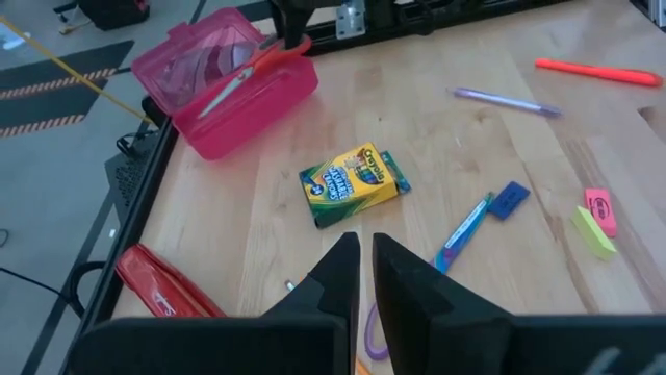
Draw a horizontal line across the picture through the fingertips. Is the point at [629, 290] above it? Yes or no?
no
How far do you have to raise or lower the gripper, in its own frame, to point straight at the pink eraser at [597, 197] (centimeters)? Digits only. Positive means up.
-6.1
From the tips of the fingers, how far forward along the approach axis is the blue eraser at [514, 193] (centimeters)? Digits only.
22.8
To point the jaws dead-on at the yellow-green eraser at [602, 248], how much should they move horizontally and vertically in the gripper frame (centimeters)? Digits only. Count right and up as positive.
22.1, -9.1
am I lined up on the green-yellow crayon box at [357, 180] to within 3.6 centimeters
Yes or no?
no
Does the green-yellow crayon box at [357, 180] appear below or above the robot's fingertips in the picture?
above
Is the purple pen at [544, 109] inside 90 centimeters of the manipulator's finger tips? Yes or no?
yes
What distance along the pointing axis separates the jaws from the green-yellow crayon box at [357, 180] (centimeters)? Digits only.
26.2
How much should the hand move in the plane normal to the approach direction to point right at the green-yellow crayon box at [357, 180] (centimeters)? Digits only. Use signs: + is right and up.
1.3, -6.3
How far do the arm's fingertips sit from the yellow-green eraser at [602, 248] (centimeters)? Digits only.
28.7
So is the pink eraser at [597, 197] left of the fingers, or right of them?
right
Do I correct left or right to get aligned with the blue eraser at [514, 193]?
right
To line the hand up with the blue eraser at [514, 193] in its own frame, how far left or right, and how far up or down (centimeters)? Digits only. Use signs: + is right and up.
17.3, -6.5
